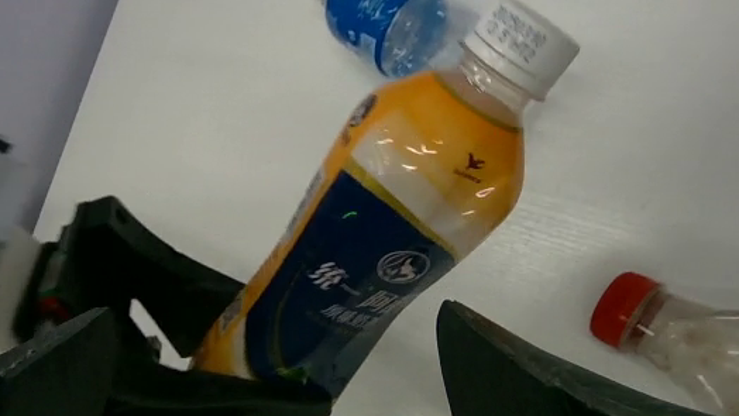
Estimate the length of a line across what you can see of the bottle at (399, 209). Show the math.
Physical span ≈ 16.2 cm
Endpoints: (289, 378), (531, 10)
Apparent span = √((531 - 289)² + (378 - 10)²) = 440 px
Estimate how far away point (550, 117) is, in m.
0.347
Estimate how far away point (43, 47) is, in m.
0.692
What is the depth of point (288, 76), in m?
0.495
